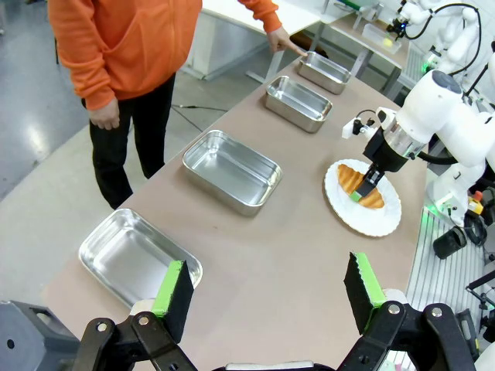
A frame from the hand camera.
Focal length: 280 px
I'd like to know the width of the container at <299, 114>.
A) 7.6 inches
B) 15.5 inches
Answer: A)
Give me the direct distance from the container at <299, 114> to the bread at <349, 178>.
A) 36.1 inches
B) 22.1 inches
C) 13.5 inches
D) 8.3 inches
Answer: D)
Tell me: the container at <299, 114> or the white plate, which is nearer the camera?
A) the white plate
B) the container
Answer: A)
